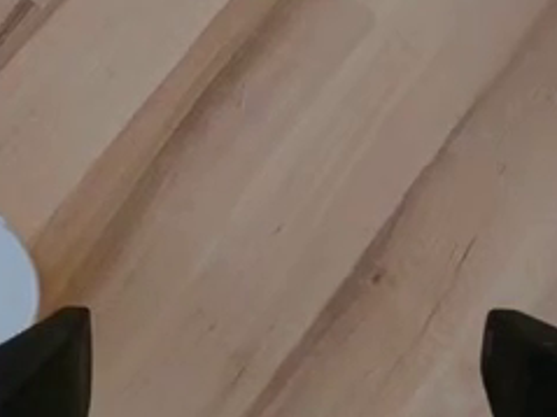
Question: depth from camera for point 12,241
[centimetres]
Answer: The camera is 18.3 centimetres from point 12,241.

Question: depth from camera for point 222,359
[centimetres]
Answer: The camera is 26.0 centimetres from point 222,359.

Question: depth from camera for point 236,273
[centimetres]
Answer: The camera is 26.3 centimetres from point 236,273.

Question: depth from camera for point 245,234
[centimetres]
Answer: The camera is 26.5 centimetres from point 245,234.

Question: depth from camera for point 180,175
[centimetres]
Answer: The camera is 26.1 centimetres from point 180,175.

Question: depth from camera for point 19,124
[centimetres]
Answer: The camera is 24.9 centimetres from point 19,124.

